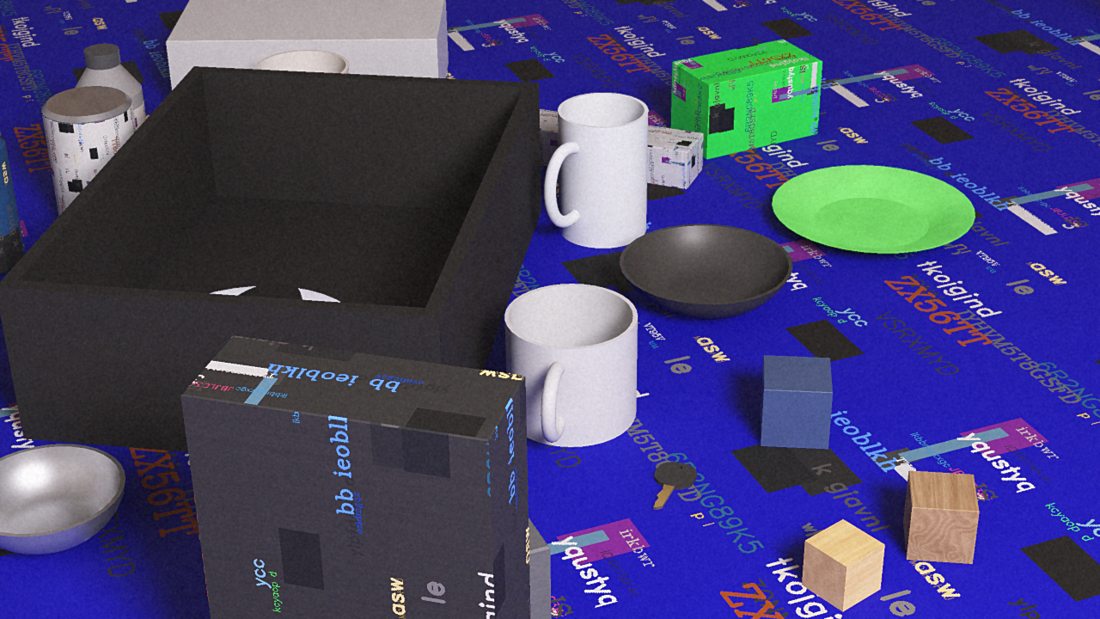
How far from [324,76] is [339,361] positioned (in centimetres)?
64.6

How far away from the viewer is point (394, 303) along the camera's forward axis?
1.38 metres

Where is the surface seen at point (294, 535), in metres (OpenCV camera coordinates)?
(-0.128, 0.113, 0.881)

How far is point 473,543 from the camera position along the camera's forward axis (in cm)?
85.2

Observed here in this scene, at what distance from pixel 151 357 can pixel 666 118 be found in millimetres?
686

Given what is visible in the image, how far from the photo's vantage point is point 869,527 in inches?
44.18

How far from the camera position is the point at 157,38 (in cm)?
191.0

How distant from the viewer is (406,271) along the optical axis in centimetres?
142.7

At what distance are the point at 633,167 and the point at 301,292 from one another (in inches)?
11.49

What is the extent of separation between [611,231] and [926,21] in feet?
2.11

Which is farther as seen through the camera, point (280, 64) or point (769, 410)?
point (280, 64)

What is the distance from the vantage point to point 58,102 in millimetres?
1467

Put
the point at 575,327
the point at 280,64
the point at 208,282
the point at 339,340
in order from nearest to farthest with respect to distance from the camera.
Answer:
1. the point at 339,340
2. the point at 575,327
3. the point at 208,282
4. the point at 280,64

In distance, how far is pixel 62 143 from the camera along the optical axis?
1452 millimetres

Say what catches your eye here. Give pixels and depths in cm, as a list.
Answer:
- plate (873, 209): 151.3 cm

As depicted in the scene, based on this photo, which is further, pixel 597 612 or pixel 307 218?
pixel 307 218

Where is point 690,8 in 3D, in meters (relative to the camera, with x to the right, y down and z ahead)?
(0.158, -0.338, 1.973)

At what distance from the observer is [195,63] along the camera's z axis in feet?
5.57
